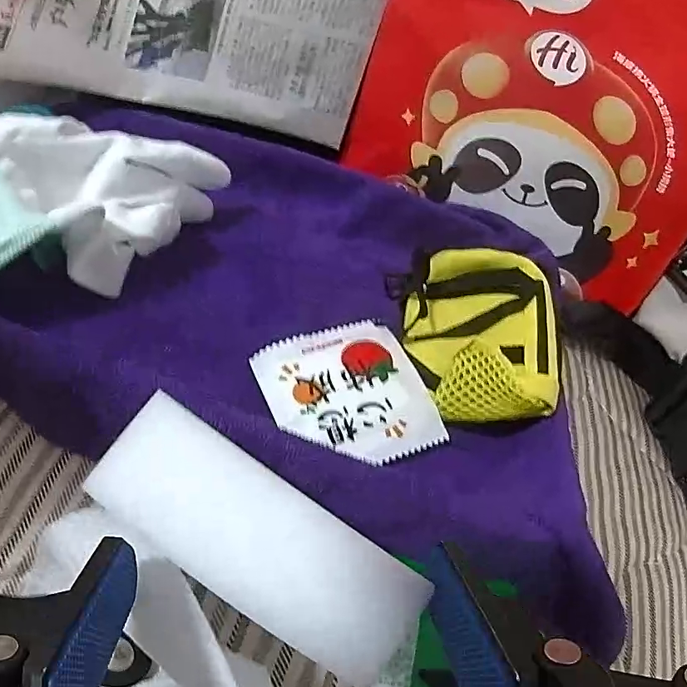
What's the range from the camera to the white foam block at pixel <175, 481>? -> I'd estimate 12.1 cm.
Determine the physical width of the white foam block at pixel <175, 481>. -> 3.1 cm
